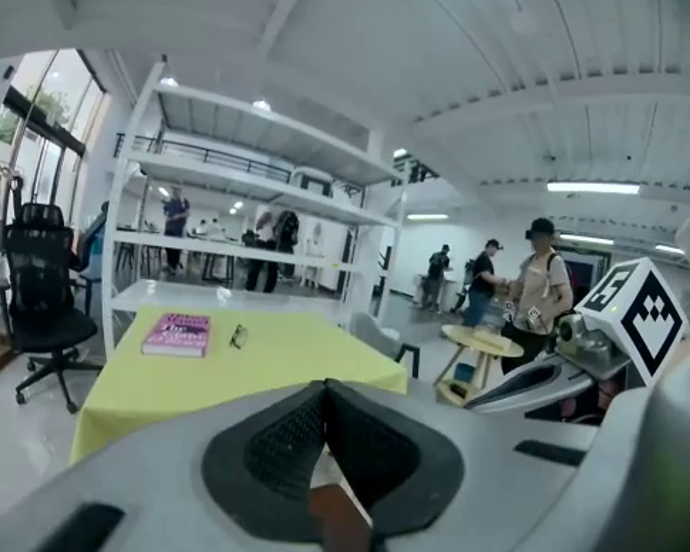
proximity winner pixel (174, 175) vs pixel (182, 372): pixel (182, 372)
depth at pixel (208, 179) (m): 1.2
proximity winner pixel (295, 141) vs pixel (492, 135): pixel (295, 141)
pixel (461, 336) depth value (m): 1.4
range pixel (182, 372) to pixel (492, 135) (m): 3.4
measured depth of pixel (490, 181) (m): 3.3
